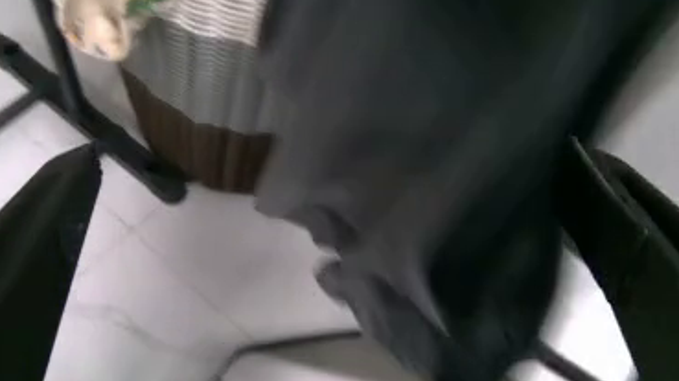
Query: how about the spot at pixel (x=34, y=59), is it farther than 20 inches from the camera
Result: Yes
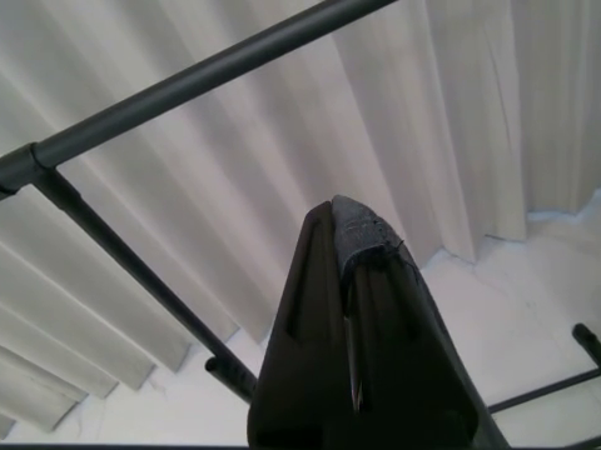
Query: how about the spot at pixel (x=215, y=109), is it farther than 30 inches from the camera
Result: Yes
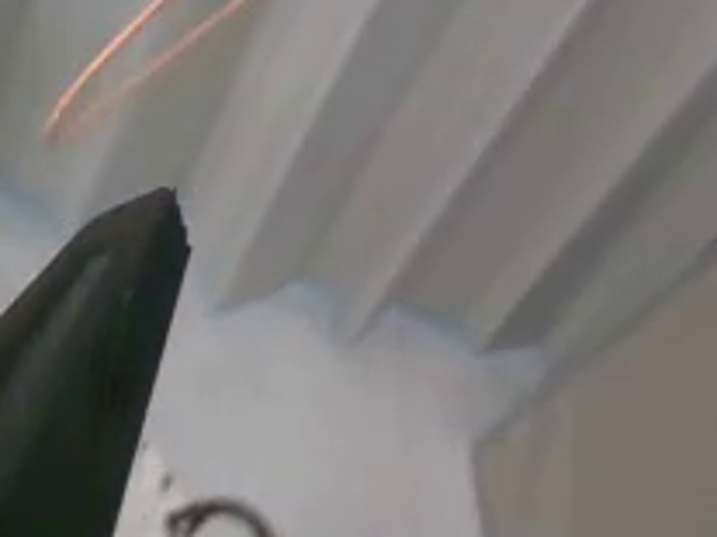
Query: how about the spot at pixel (x=531, y=521), is it farther than 87 inches from the camera
Result: No
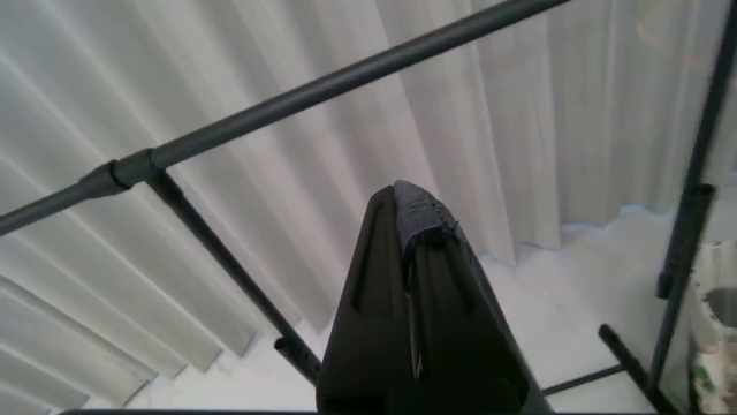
Query: how about the spot at pixel (x=691, y=233), is it farther than 10 inches from the camera
Result: Yes
